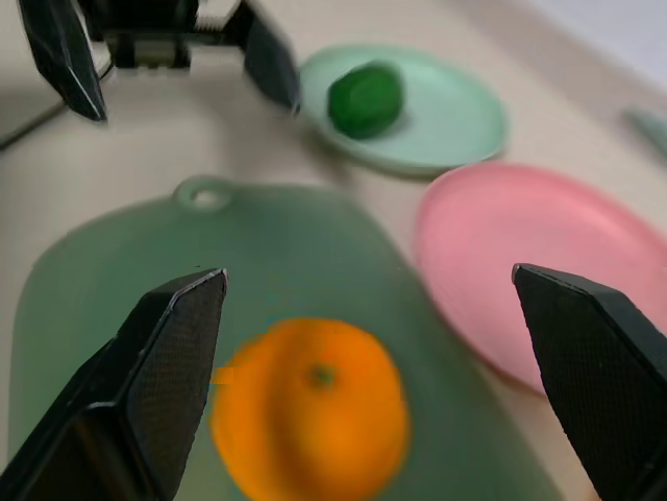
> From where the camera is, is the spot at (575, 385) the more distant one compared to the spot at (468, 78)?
No
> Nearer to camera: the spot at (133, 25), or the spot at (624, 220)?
The spot at (133, 25)
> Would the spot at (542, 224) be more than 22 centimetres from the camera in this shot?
Yes
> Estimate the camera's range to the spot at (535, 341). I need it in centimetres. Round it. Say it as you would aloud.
Nine centimetres
